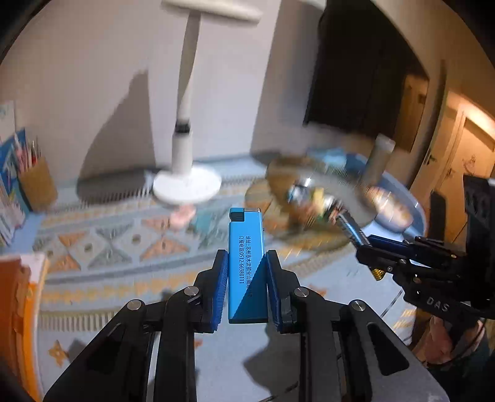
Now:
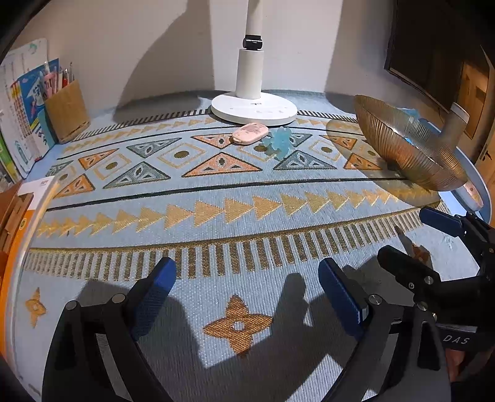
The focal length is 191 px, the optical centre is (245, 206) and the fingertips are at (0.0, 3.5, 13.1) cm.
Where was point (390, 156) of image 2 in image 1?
[294, 214]
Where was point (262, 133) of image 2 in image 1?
[191, 215]
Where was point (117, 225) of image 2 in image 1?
[104, 296]
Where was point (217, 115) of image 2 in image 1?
[158, 196]
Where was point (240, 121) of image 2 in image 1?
[176, 203]
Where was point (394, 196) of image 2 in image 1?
[296, 251]
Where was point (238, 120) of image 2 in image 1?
[174, 202]
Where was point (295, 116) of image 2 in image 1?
[219, 189]
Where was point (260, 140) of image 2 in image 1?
[189, 222]
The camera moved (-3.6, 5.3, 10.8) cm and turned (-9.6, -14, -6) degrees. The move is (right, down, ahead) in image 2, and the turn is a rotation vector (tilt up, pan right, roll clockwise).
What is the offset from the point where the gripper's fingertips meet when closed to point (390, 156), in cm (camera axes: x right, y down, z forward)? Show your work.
Same point in image 1: (294, 214)
Lens distortion: too large to triangulate
Depth: about 20.6 cm
Right of the camera: about 20.7 cm
Down from the camera: about -7.2 cm
From the fingertips = (right, down, depth) - fingertips = (20.7, -7.2, 20.6) - (0.0, 3.5, 13.1) = (20.7, -10.7, 7.5) cm
Would the fingertips close on that exact spot? no
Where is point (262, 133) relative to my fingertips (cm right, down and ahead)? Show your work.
Same point in image 1: (191, 215)
Lens distortion: too large to triangulate
Depth: about 24.4 cm
Right of the camera: about 2.4 cm
Down from the camera: about -9.9 cm
From the fingertips = (right, down, depth) - fingertips = (2.4, -9.9, 24.4) - (0.0, 3.5, 13.1) = (2.4, -13.4, 11.3) cm
Would the fingertips close on that exact spot? no
